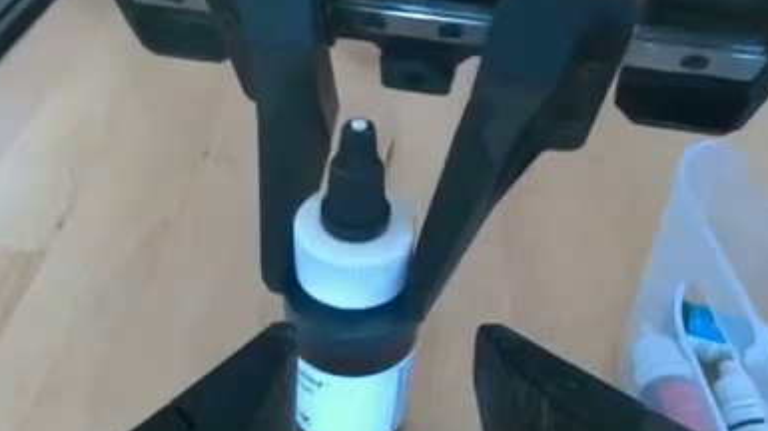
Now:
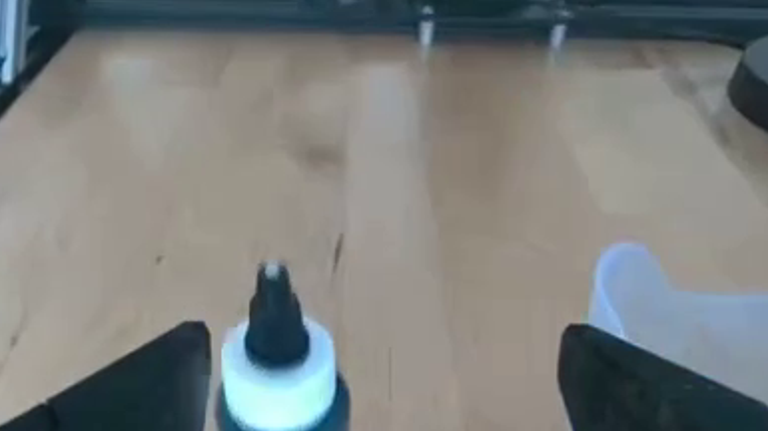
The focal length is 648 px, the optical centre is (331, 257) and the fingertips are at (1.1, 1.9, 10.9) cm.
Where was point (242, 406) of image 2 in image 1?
[313, 275]
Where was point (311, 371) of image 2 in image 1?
[387, 246]
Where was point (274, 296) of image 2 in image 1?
[358, 153]
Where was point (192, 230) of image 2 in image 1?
[240, 128]
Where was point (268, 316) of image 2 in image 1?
[349, 176]
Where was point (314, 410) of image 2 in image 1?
[385, 287]
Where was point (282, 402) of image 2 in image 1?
[354, 273]
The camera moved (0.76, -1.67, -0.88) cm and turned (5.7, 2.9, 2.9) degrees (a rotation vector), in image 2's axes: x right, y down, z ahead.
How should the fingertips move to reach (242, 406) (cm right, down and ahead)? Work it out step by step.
Same point in image 1: (313, 275)
Lens distortion: small
Without the rotation = (313, 275) rotated by (-5.7, -2.9, -2.9) degrees = (282, 342)
Parallax in y = 342 - 406 = -64 px
Pixels from centre = 342 - 257 = 85 px
Depth = (focal length * move down - pixels from centre * move ahead) / parallax = (648 * (-1.67) - 85 * (-0.88)) / (-64) = (-1082.16 - (-74.8)) / (-64) = -1007.36 / (-64) = 15.7 cm
Right of the camera = (x - centre x) * depth / focal length = (242 - 331) * 15.7 / 648 = -2.2 cm
Down from the camera = (y - centre y) * depth / focal length = (406 - 257) * 15.7 / 648 = 3.6 cm
From the fingertips = (right, down, depth) - fingertips = (-2.2, 3.6, 15.7) - (1.1, 1.9, 10.9) = (-3.3, 1.7, 4.8) cm
Between the fingers? no
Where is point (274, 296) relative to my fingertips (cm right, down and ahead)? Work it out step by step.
Same point in image 1: (358, 153)
Lens distortion: small
Without the rotation = (358, 153) rotated by (-5.7, -2.9, -2.9) degrees = (321, 218)
Parallax in y = 218 - 296 = -78 px
Pixels from centre = 218 - 257 = -39 px
Depth = (focal length * move down - pixels from centre * move ahead) / parallax = (648 * (-1.67) - (-39) * (-0.88)) / (-78) = (-1082.16 - 34.32) / (-78) = -1116.48 / (-78) = 14.3 cm
Right of the camera = (x - centre x) * depth / focal length = (274 - 331) * 14.3 / 648 = -1.3 cm
Down from the camera = (y - centre y) * depth / focal length = (296 - 257) * 14.3 / 648 = 0.9 cm
From the fingertips = (right, down, depth) - fingertips = (-1.3, 0.9, 14.3) - (1.1, 1.9, 10.9) = (-2.4, -1.0, 3.4) cm
Between the fingers? no
